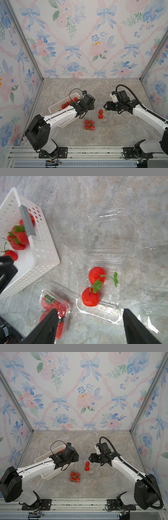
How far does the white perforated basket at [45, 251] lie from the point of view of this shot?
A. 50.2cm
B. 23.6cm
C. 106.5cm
B. 23.6cm
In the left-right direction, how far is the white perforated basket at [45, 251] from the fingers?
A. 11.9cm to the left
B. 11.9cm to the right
A. 11.9cm to the left
